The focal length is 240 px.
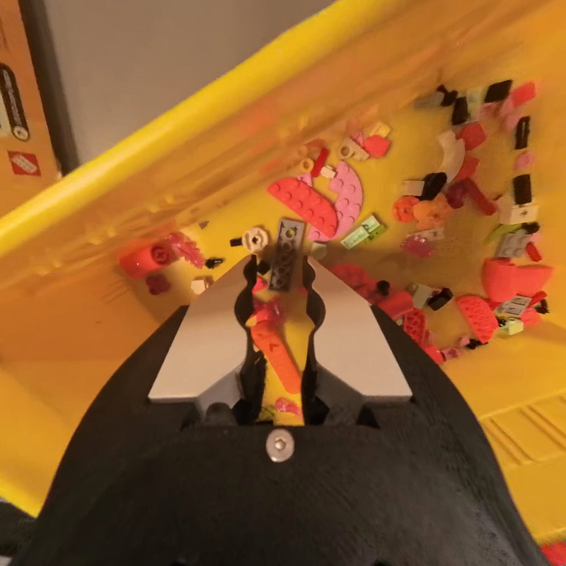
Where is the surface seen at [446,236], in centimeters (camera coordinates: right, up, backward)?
(10.7, 3.0, -15.6)

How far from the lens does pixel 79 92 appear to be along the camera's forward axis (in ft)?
0.41

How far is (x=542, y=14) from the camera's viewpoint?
97 millimetres

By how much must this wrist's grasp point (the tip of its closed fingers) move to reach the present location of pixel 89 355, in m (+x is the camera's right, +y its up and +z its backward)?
(-0.099, -0.052, 0.031)

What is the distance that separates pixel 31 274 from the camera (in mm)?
82

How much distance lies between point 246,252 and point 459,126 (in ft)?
0.46

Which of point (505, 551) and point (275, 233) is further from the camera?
point (275, 233)

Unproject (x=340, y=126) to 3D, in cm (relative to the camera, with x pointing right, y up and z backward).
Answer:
(2.5, 6.9, -10.5)

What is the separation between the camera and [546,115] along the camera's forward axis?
125 millimetres

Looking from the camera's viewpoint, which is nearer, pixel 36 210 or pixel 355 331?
pixel 36 210

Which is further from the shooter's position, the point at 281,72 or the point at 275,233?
the point at 275,233

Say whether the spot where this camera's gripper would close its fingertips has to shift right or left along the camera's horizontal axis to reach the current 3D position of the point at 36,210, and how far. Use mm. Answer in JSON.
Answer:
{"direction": "left", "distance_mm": 53}

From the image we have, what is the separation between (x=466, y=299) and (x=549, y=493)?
10.6 cm

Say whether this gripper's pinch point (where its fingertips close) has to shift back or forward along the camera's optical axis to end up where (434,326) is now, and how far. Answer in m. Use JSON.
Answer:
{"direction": "forward", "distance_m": 0.029}

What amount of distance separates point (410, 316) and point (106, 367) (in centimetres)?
19.4

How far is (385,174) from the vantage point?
141mm

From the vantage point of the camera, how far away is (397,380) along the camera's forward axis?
0.221ft

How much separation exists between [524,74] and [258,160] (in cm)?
15.2

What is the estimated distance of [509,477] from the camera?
12.7cm

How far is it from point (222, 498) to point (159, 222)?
9.7 cm

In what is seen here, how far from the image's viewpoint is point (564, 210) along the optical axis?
13.6 cm

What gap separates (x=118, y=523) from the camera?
1.58 inches

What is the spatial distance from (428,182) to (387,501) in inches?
5.89

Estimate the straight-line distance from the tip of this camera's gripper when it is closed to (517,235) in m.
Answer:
0.15

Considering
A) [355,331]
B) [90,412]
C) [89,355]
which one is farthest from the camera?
[89,355]

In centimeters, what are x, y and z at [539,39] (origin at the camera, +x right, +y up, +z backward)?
(12.3, 11.7, -11.4)

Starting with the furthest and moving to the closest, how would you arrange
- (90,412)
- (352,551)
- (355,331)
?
(355,331)
(90,412)
(352,551)
